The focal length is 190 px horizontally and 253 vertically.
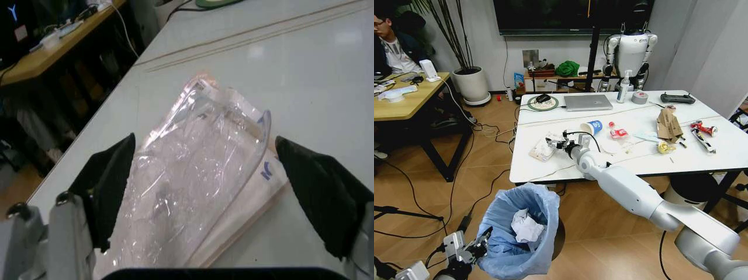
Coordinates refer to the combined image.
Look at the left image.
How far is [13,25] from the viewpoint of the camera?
45.09 inches

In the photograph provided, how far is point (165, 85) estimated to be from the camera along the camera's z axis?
25.4 centimetres

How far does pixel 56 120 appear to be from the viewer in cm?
165.7

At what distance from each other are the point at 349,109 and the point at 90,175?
0.174 meters

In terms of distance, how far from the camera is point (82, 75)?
213.1cm

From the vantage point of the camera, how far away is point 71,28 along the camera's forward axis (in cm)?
110.6

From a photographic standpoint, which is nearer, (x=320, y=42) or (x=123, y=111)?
(x=320, y=42)

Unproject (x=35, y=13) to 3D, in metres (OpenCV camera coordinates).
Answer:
(-1.022, -0.650, 1.279)

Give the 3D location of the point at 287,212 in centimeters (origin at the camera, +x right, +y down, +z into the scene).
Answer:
(5.9, 3.2, 11.0)

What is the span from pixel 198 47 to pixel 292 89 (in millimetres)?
158

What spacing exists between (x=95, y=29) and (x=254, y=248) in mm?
1244

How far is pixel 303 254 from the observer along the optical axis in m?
0.097

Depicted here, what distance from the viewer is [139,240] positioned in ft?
0.414

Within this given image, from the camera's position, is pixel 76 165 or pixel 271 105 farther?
pixel 76 165

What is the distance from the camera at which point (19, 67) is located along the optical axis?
1012 millimetres

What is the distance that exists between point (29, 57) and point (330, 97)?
1.440m

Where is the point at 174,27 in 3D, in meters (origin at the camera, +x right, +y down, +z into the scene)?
(-0.024, -0.173, 0.386)

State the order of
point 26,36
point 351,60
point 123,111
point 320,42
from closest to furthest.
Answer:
point 351,60, point 320,42, point 123,111, point 26,36

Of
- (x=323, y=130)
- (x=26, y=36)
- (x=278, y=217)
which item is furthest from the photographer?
(x=26, y=36)

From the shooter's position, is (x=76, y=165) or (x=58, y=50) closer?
(x=76, y=165)

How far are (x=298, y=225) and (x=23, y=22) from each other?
166.6 centimetres

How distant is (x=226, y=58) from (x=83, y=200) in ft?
0.687

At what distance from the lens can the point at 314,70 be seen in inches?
6.82
